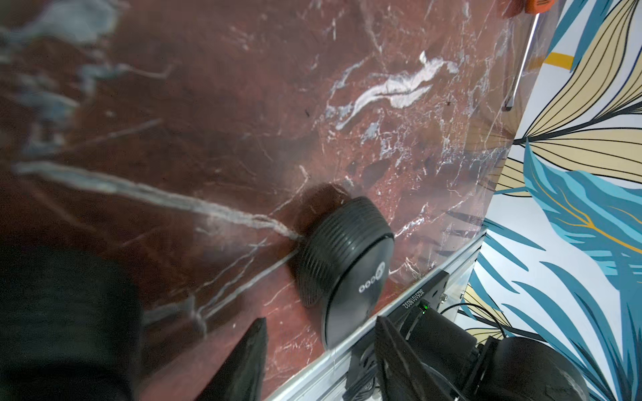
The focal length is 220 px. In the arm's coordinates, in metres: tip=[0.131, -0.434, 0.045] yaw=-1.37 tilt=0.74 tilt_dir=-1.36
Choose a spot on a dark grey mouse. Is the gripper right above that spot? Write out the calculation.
Dark grey mouse: pixel (346, 271)
Where the gripper would land: (280, 283)
Gap right in the image ≈ 0.018 m
Gap up in the image ≈ 0.017 m
Image right, in the arm's axes = (cos(yaw), sin(yaw)) = (cos(-1.37), sin(-1.37)) = (0.199, -0.980)
Image up, in the arm's axes = (-sin(yaw), cos(yaw)) = (0.980, 0.199)
Move = gap right × image right + gap up × image up = 0.018 × (0.199, -0.980) + 0.017 × (0.980, 0.199) = (0.020, -0.014) m
Target = tip + move = (0.131, -0.434) + (0.020, -0.014) = (0.151, -0.448) m
Distance to move = √(0.020² + (-0.014)²) = 0.024 m
Lined up (within 0.02 m)? 0.024 ≥ 0.02, so no
